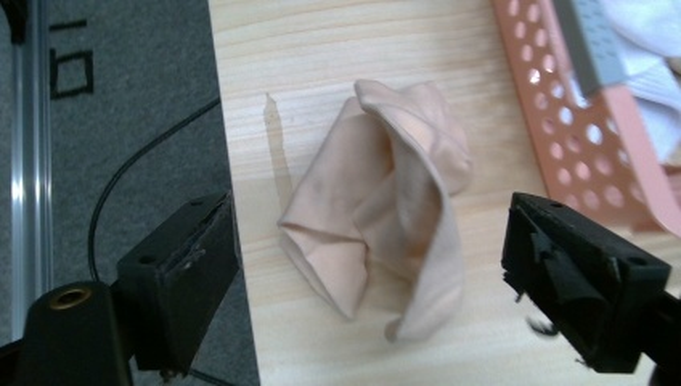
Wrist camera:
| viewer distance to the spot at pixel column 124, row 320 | 6 centimetres |
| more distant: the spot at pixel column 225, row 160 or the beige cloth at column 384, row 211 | the spot at pixel column 225, row 160 |
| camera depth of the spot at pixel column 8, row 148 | 85 centimetres |
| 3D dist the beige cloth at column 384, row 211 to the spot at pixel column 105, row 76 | 99 centimetres |
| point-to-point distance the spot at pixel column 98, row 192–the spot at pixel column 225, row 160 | 32 centimetres |
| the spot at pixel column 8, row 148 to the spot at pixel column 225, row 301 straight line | 65 centimetres |
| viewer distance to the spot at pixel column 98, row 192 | 84 centimetres |
